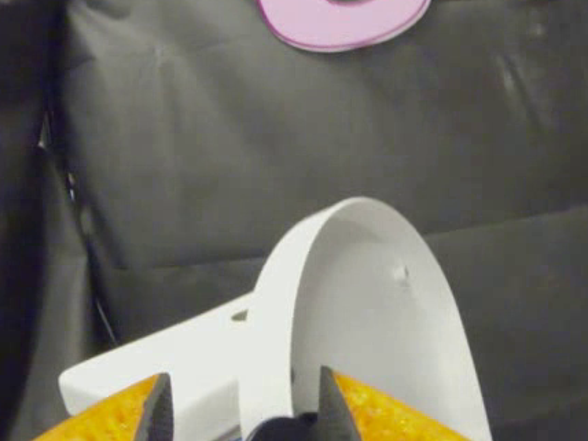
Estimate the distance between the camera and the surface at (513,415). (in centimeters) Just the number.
60.4

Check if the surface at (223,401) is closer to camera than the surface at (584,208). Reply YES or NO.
YES

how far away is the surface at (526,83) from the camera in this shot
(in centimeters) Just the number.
54.1

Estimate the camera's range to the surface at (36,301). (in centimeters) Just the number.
51.8

